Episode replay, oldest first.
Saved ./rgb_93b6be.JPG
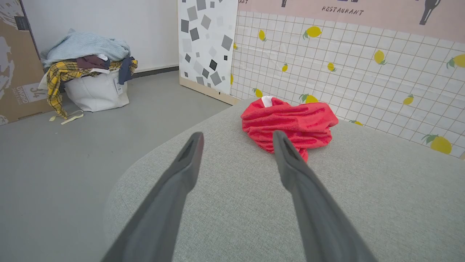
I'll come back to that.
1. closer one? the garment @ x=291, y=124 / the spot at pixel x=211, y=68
the garment @ x=291, y=124
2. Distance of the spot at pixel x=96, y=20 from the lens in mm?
1288 millimeters
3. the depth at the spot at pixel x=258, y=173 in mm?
285 millimeters
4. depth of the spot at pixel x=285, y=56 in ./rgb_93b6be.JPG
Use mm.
976 millimeters
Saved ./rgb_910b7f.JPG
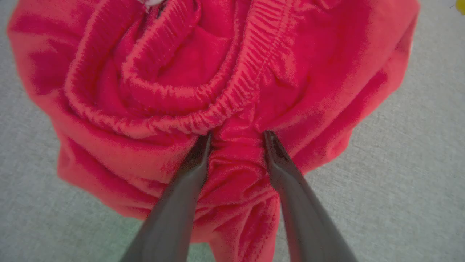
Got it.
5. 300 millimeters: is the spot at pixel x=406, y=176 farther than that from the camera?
no
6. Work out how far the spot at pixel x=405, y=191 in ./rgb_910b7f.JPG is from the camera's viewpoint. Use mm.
110 millimeters
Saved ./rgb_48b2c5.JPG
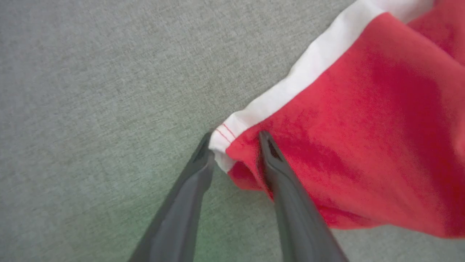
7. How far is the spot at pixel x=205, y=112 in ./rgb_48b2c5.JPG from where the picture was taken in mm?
96 millimeters
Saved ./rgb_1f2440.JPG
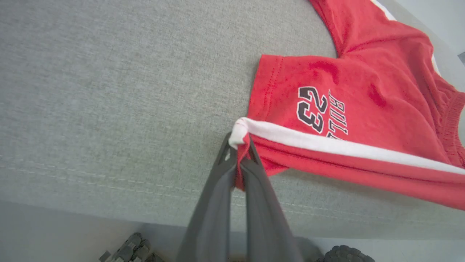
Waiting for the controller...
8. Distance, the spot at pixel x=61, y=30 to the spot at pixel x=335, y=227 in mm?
296 millimeters
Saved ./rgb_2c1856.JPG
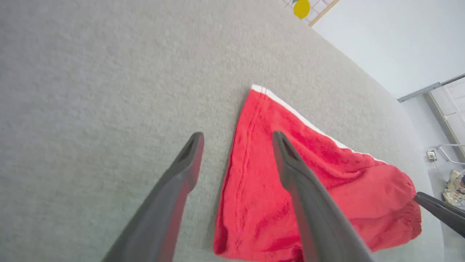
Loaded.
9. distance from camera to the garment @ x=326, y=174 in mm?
220 millimeters
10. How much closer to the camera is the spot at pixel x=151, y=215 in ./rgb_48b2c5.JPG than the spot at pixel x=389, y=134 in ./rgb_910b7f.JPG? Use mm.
26 millimeters
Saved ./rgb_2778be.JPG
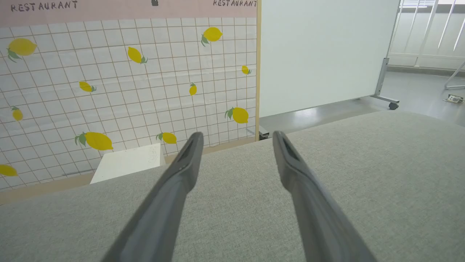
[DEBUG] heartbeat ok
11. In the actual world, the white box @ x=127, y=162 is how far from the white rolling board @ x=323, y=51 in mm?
1188 millimeters
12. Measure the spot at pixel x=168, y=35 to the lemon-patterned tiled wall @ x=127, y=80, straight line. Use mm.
214 millimeters
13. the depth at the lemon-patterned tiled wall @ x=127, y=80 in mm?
620 millimeters
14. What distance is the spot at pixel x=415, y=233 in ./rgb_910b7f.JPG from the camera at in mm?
105 millimeters
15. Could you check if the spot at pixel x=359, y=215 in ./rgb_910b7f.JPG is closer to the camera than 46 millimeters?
no
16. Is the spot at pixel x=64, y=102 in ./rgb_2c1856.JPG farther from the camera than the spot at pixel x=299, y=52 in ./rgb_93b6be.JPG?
no
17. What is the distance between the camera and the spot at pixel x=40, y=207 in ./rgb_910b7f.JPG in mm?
94 millimeters
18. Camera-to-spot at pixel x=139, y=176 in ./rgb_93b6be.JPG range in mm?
291 millimeters
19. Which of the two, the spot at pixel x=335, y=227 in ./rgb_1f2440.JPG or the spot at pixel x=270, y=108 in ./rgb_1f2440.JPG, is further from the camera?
the spot at pixel x=335, y=227 in ./rgb_1f2440.JPG
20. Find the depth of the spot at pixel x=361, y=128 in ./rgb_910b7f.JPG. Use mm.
115 millimeters
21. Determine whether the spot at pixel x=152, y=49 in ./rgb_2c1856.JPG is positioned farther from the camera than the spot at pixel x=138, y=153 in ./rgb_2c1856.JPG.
yes
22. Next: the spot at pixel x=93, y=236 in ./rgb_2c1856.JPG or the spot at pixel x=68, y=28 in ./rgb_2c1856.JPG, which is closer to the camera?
the spot at pixel x=93, y=236 in ./rgb_2c1856.JPG
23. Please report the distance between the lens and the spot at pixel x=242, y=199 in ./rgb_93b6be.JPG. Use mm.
247 millimeters
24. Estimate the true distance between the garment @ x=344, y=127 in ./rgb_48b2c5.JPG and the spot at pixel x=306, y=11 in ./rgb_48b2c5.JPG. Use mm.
72 millimeters
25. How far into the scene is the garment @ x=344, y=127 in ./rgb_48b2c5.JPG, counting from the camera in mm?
102 millimeters
